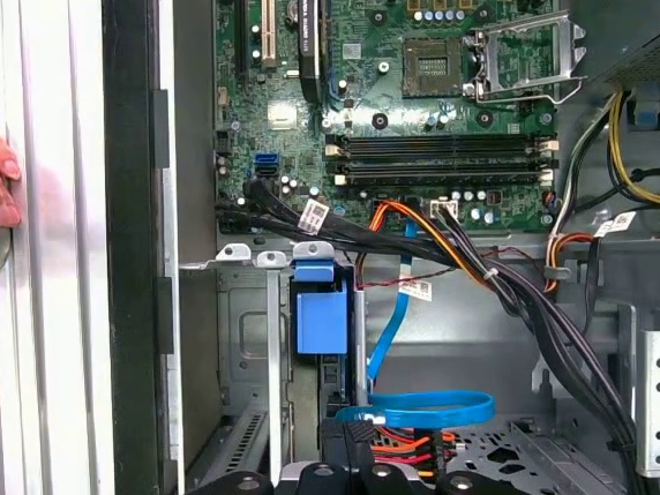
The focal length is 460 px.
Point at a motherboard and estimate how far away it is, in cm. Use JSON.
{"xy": [349, 106], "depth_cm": 33.1}
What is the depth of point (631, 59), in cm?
26.2
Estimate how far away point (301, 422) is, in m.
0.202
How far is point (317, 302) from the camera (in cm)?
19.5
